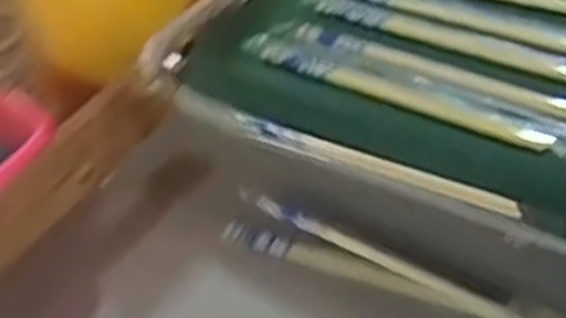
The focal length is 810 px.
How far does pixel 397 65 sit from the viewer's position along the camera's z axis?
1.853 feet

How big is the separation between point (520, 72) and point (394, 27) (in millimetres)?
107

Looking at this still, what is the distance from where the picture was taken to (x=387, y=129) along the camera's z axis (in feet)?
1.78

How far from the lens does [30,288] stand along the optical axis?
64.7 centimetres

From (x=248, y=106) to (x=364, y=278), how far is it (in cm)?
15.7

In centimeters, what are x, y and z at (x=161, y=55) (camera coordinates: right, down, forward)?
(-9.4, -8.2, 65.5)

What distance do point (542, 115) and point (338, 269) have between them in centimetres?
18.5

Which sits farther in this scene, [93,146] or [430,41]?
[93,146]

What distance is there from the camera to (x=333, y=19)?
620 mm

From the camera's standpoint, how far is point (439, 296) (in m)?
0.55

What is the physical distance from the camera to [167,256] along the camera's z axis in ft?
2.08

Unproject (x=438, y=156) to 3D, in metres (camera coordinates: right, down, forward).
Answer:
(0.101, -0.002, 0.516)

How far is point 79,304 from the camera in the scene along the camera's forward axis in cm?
64.7

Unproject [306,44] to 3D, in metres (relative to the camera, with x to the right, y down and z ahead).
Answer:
(0.019, -0.085, 0.605)

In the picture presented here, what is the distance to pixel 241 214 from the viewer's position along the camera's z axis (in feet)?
2.10

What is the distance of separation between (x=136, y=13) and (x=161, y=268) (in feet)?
0.78

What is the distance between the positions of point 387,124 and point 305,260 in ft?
0.42

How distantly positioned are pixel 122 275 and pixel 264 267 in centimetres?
11.2

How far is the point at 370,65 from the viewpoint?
566 millimetres
